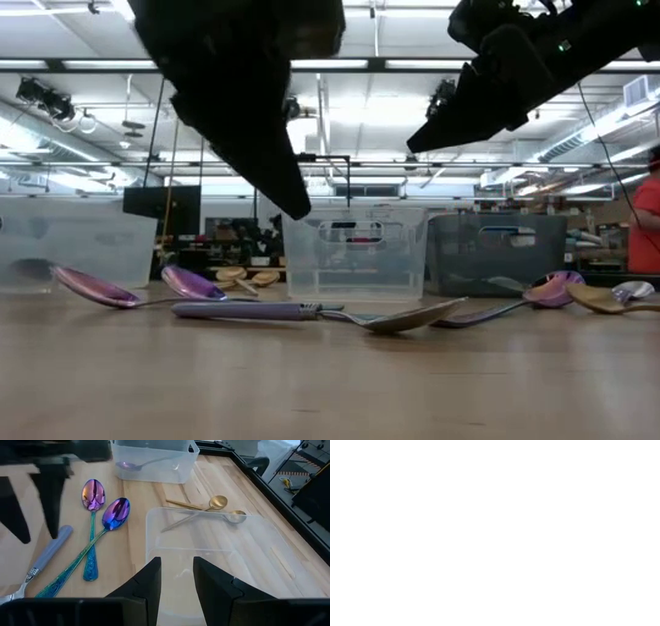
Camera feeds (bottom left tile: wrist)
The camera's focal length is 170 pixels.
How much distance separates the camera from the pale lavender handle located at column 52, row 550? I'd estimate 23.9 cm.
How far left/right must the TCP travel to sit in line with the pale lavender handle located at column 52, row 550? 17.1 cm to the left.
